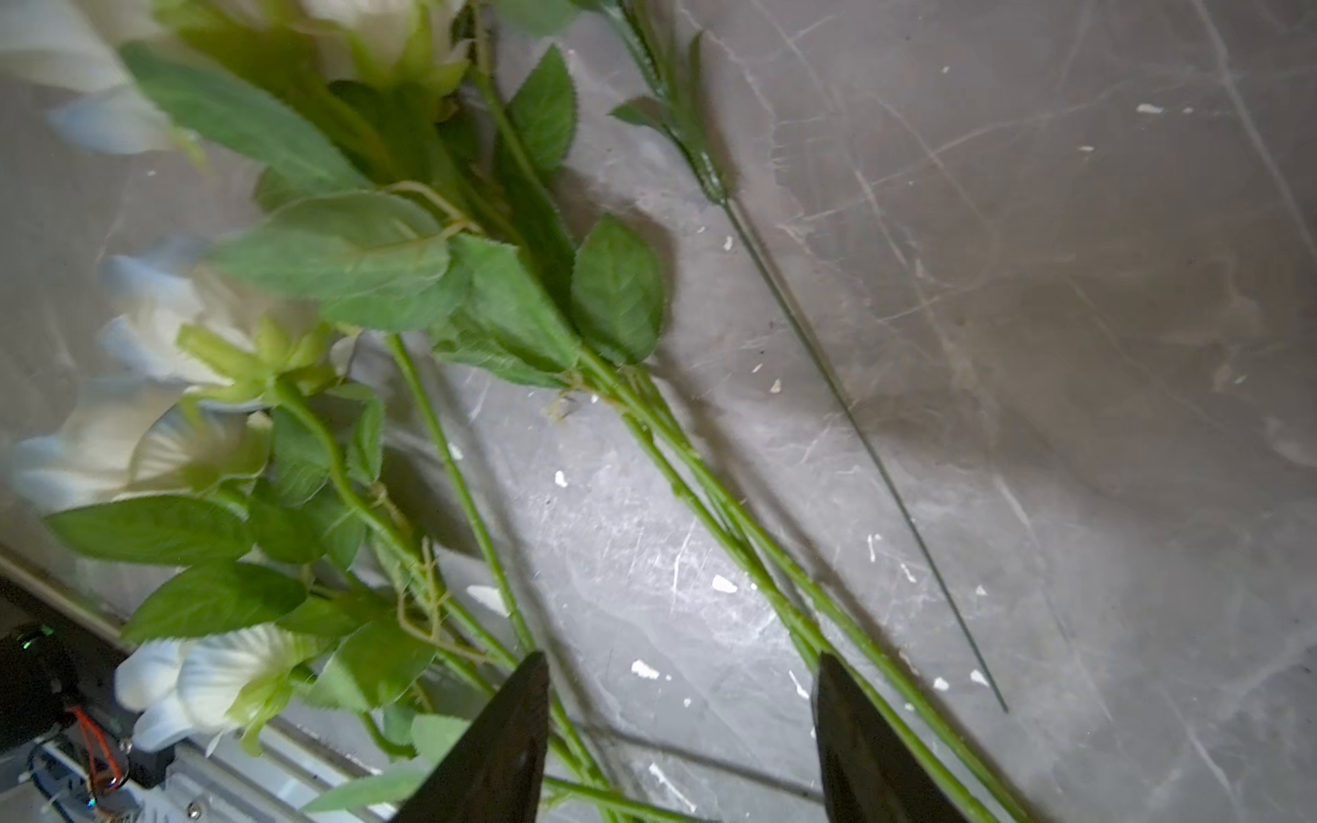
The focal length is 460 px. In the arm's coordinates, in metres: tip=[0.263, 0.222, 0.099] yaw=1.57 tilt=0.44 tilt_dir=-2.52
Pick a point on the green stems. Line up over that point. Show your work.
Green stems: at (741, 527)
Going straight down, the gripper lands at: (731, 538)
Error right in the picture ≈ 0.002 m
Error up in the picture ≈ 0.002 m
Picture right, in the arm's axes = (cos(yaw), sin(yaw)) = (cos(1.57), sin(1.57)) = (0.001, 1.000)
Picture up, in the arm's axes = (-sin(yaw), cos(yaw)) = (-1.000, 0.001)
Move = error right × picture right + error up × picture up = 0.002 × (0.001, 1.000) + 0.002 × (-1.000, 0.001) = (-0.002, 0.002) m
Goal = tip + move = (0.263, 0.222) + (-0.002, 0.002) = (0.261, 0.224) m
Length of the move = √((-0.002)² + 0.002²) = 0.003 m
Lined up to begin with (within 0.02 m)? 0.003 < 0.02, so yes
